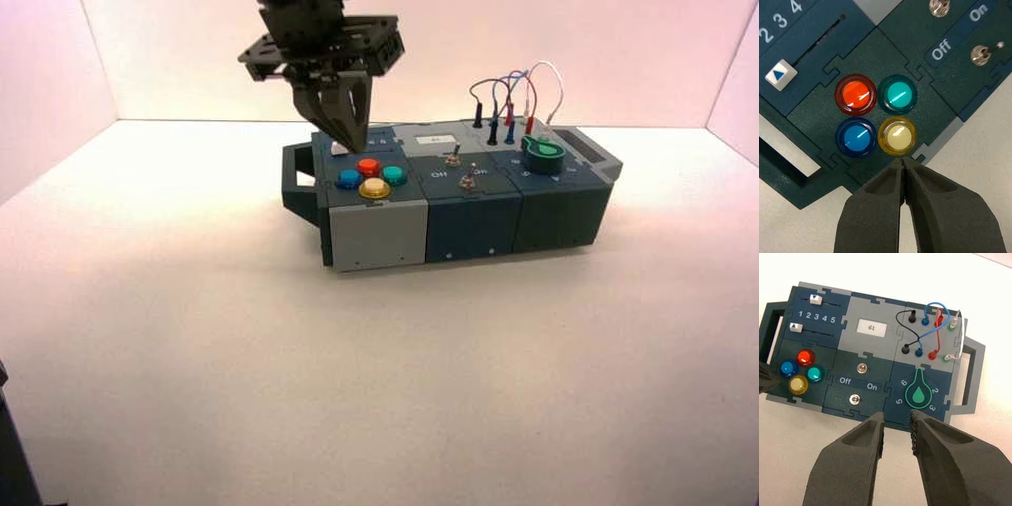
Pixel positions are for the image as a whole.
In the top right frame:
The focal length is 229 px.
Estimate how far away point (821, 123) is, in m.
0.177
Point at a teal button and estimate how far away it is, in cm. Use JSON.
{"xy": [896, 93], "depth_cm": 17.7}
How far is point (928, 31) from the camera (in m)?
0.185
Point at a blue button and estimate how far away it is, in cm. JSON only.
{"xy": [855, 137], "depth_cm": 17.5}
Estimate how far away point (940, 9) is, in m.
0.185
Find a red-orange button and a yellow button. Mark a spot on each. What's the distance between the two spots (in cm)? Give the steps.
Red-orange button: at (855, 95), depth ≈ 17.2 cm
Yellow button: at (897, 137), depth ≈ 18.1 cm
Gap in the image plane ≈ 4.5 cm
Depth gap = 18.1 - 17.2 = 0.9 cm
Straight-line distance = √(gap in the image plane² + depth gap²) = √(4.5² + 0.9²) = 4.6 cm
